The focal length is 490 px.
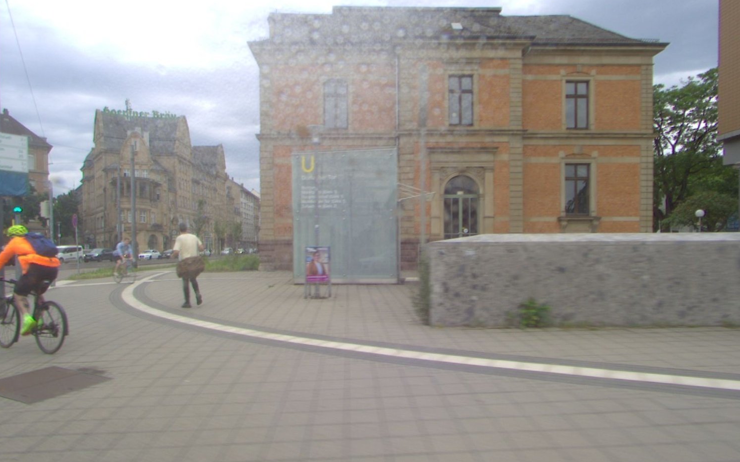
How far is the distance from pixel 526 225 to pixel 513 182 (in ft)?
7.71

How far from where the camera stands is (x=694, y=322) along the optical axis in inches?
296

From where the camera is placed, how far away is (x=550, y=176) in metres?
25.3

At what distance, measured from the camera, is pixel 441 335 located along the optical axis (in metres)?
7.19

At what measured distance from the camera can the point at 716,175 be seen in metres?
54.3

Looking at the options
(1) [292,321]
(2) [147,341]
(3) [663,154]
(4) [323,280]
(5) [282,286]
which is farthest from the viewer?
(3) [663,154]

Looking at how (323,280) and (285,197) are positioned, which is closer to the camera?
(323,280)

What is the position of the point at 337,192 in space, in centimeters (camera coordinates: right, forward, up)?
(-107, 1575, 119)

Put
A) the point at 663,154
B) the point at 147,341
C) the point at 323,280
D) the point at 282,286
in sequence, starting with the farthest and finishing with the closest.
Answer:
the point at 663,154, the point at 282,286, the point at 323,280, the point at 147,341

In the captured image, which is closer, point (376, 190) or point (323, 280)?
point (323, 280)

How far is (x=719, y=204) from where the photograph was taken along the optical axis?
1256 inches

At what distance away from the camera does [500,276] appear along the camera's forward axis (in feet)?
25.6

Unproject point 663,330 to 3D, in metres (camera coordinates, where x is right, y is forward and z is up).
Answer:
(4.38, 7.37, -1.44)

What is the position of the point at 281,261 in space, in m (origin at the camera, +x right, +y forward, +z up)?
(-4.45, 24.44, -1.45)

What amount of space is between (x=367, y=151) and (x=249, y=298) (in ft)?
20.2

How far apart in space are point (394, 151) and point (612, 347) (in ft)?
34.2

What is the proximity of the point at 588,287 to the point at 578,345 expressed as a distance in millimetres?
1571

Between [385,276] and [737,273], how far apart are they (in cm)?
957

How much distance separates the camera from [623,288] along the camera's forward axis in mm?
7614

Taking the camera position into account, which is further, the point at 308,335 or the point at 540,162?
the point at 540,162

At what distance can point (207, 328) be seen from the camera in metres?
8.04

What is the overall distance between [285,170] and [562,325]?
18979mm

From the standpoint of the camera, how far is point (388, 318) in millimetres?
8800
